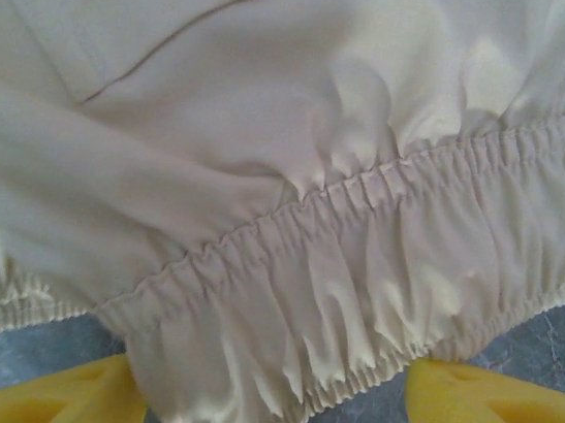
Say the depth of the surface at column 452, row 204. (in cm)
Approx. 9.0 centimeters
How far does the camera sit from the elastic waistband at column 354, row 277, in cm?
Approx. 8.7 centimeters
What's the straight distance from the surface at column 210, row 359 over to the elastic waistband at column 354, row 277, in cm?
Approx. 3.5 centimeters
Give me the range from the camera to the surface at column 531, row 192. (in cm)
Approx. 9.4 centimeters
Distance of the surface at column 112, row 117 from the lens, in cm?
Approx. 7.8 centimeters
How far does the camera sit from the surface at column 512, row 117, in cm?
Approx. 9.3 centimeters
